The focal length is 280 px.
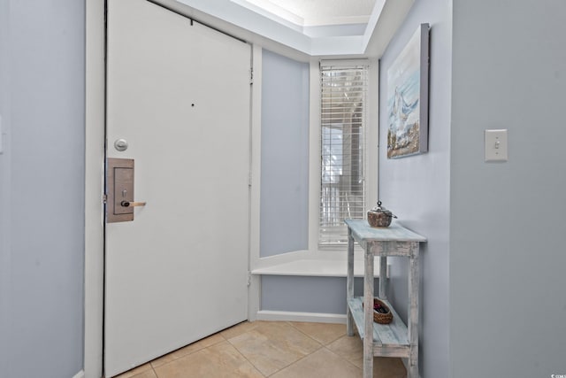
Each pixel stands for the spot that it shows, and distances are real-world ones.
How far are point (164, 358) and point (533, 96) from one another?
2.22m

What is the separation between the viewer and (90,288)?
1.44 metres

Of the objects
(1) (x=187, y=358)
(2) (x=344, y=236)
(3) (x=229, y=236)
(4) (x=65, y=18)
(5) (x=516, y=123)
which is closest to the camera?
(5) (x=516, y=123)

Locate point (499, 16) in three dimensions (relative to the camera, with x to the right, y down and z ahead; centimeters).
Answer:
(82, -65, 107)

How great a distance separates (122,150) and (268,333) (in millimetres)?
1486

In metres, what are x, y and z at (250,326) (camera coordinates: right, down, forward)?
(-0.23, 0.99, 2.04)

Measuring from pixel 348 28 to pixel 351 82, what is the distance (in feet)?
1.74

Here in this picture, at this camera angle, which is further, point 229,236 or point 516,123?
point 229,236

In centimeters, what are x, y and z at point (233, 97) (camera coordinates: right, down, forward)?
(-35, -65, 200)

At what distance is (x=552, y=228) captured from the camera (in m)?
1.06

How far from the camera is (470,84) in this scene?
3.59ft

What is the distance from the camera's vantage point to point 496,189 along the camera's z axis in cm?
108

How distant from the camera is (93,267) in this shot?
145 centimetres

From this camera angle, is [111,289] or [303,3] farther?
[303,3]

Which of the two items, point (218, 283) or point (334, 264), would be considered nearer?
point (218, 283)

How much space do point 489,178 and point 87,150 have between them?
182 centimetres

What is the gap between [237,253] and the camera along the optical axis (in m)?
2.04

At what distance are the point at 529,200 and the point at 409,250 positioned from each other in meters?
0.51

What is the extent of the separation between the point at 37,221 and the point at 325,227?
6.04 ft

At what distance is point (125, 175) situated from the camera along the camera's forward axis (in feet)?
5.01

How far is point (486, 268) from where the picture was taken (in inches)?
42.9

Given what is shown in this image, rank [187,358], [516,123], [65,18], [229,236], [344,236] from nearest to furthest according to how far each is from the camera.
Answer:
[516,123]
[65,18]
[187,358]
[229,236]
[344,236]

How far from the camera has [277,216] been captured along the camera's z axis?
89.5 inches
